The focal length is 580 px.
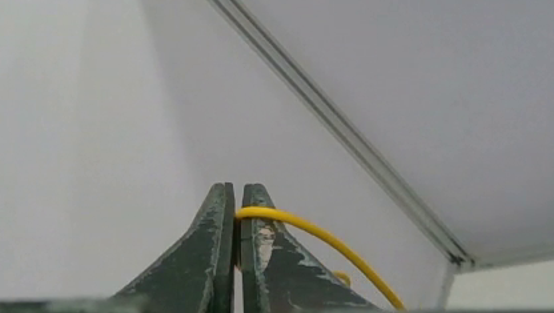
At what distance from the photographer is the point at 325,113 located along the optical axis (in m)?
1.01

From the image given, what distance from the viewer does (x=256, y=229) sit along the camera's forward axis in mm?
111

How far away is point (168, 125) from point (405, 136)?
0.41 meters

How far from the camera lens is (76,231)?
0.70 m

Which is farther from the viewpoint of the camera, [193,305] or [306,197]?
[306,197]

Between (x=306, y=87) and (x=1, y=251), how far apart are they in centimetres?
56.0

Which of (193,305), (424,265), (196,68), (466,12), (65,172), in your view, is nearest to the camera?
(193,305)

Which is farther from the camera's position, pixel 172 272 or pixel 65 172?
pixel 65 172

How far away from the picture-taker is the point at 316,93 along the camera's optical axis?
100.5cm

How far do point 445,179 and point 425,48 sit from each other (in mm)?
264

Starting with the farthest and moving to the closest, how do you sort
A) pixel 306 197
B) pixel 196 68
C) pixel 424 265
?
pixel 424 265 > pixel 306 197 > pixel 196 68

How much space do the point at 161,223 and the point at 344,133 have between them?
39.2cm

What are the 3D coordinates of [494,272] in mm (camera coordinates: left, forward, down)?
(-366, 1003, 194)

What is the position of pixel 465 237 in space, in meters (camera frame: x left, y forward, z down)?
(-0.345, 1.089, 0.148)

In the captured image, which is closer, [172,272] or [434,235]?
[172,272]

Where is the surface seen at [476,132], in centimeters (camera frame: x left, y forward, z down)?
(-31.2, 92.2, -3.9)

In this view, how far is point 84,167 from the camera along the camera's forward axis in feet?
2.38

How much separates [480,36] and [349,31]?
0.633 feet

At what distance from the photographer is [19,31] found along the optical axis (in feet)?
2.37

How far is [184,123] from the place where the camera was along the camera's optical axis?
0.84 m

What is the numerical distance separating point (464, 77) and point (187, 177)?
1.424 ft

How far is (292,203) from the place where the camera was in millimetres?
924

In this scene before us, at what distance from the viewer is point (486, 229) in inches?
41.33
